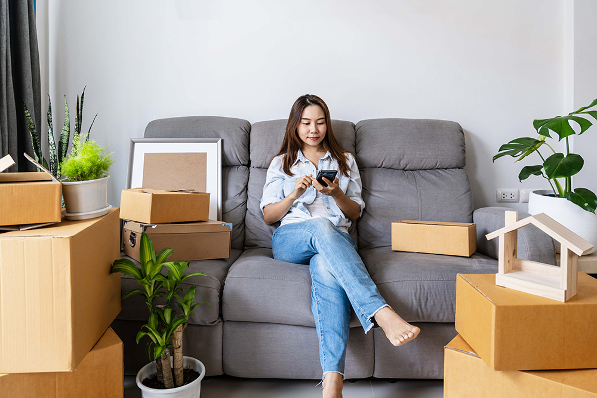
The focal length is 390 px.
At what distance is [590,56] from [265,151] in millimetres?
1880

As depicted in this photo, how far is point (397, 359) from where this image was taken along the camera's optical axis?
4.63 ft

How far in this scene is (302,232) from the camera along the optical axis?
155 centimetres

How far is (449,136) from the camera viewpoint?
207 cm

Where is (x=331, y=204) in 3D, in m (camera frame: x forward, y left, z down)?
(1.85, -0.16, 0.03)

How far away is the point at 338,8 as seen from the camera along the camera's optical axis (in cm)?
223

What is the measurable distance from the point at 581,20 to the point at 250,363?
2.47m

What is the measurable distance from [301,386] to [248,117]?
4.85ft

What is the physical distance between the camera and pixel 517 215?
1066mm

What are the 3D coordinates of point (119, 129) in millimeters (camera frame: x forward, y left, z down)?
(2334, 1074, -415)

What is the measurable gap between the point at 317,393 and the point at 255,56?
70.1 inches

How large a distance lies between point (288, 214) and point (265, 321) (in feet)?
1.92

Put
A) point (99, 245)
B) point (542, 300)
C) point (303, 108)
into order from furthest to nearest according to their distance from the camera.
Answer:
point (303, 108), point (99, 245), point (542, 300)

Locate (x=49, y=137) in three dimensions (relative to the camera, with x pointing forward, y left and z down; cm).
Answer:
(180, 115, -28)

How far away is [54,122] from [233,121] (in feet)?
3.79

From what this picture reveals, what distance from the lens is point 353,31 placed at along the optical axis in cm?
224

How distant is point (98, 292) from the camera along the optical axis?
114cm

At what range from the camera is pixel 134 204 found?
158 centimetres

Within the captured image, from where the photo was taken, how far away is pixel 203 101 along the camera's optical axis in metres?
2.29

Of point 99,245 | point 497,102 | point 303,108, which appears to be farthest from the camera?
point 497,102

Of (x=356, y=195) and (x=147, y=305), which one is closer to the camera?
(x=147, y=305)

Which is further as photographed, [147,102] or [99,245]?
[147,102]

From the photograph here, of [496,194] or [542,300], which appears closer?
[542,300]
